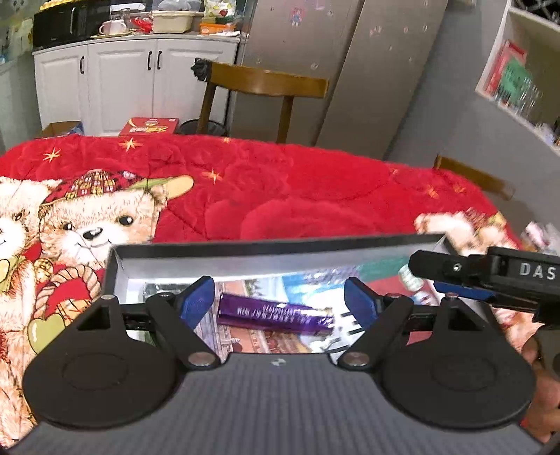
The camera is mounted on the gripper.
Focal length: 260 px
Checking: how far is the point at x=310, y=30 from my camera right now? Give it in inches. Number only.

35.4

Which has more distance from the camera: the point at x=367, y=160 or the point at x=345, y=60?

point at x=345, y=60

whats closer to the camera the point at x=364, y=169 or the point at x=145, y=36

point at x=364, y=169

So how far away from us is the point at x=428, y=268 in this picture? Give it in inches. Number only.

6.0

